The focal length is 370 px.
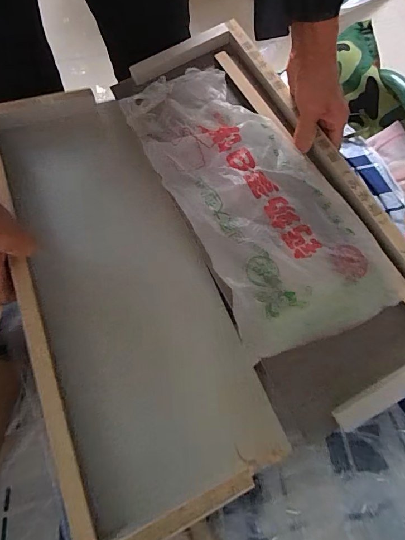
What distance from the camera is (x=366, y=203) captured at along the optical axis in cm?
43.8

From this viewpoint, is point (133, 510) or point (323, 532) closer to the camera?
point (133, 510)

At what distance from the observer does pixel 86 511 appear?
357 mm

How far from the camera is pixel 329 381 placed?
43.7 centimetres

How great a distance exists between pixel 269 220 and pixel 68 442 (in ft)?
0.923

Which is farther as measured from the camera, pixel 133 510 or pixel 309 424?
pixel 309 424

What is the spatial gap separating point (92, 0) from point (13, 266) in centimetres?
43.2

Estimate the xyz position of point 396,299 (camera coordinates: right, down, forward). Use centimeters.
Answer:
(21.0, 2.5, 42.7)

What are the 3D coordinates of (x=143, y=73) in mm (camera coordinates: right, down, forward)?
(-86, -288, 495)

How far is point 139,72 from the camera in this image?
493mm

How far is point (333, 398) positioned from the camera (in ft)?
1.416

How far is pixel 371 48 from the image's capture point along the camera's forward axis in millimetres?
526

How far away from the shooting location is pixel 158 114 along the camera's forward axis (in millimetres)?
455

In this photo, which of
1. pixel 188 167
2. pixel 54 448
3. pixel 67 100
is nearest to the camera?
pixel 54 448

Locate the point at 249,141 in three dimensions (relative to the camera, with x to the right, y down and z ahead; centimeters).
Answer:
(5.7, -15.6, 42.8)

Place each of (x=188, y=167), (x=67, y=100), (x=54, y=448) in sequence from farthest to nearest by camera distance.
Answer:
(x=67, y=100), (x=188, y=167), (x=54, y=448)

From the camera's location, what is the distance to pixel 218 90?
470 mm

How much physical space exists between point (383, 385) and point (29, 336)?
359 millimetres

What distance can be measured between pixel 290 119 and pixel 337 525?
440mm

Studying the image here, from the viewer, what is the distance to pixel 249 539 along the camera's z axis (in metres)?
0.421

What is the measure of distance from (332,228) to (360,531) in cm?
28.8

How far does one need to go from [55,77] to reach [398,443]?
72.0cm
